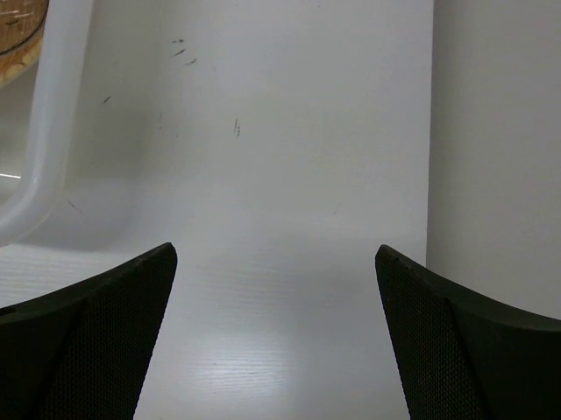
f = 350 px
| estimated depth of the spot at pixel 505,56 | 0.360 metres |
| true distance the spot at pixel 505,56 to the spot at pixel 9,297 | 0.517 metres |
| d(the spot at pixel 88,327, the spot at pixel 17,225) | 0.126 metres |
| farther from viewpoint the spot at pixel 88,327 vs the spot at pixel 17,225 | the spot at pixel 17,225 |
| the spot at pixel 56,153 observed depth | 0.182 metres |
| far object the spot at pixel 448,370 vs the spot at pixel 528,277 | the spot at pixel 528,277 |
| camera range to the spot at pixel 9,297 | 0.273 metres |
